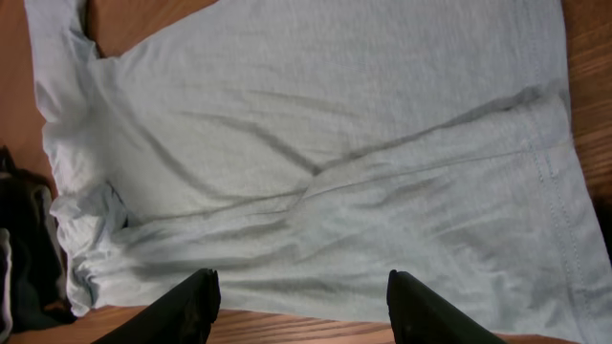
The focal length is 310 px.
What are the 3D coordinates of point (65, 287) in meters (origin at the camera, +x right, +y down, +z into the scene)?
(-0.409, 0.200, 0.528)

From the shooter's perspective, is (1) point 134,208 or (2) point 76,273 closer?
(1) point 134,208

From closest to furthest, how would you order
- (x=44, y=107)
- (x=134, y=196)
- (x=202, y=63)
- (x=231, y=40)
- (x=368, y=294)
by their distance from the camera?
(x=368, y=294), (x=231, y=40), (x=202, y=63), (x=134, y=196), (x=44, y=107)

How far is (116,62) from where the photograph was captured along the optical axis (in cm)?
37.7

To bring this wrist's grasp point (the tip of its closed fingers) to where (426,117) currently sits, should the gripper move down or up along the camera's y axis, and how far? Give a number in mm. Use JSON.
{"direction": "up", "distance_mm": 73}

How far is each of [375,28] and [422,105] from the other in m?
0.067

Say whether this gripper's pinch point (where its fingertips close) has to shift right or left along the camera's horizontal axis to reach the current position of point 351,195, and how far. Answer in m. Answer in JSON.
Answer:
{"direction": "right", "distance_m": 0.040}

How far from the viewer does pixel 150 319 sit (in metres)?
0.061

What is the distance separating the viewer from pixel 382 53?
229mm

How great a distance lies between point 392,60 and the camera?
0.743 feet

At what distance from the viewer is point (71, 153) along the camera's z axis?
0.461 metres

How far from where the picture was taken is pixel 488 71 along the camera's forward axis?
19.9 cm

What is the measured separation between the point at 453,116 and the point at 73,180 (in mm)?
528

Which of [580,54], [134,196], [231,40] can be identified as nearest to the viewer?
[580,54]

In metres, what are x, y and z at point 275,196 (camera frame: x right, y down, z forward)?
(-0.026, 0.024, 0.295)

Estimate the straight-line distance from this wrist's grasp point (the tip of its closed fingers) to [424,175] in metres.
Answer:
0.164

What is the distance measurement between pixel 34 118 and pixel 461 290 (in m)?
0.642

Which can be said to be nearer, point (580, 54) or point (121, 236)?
point (580, 54)

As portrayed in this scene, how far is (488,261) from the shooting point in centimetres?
21.7

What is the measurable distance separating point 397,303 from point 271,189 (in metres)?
0.217

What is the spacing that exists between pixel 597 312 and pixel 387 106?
0.186 m

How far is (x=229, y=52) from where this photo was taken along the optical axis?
0.966ft

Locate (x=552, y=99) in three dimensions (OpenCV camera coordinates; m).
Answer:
(0.151, -0.043, 0.186)

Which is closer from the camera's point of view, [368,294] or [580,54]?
[580,54]

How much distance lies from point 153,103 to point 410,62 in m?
0.284

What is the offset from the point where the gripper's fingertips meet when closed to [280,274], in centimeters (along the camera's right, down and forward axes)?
(-2.2, 6.8, 21.3)

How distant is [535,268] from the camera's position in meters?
0.203
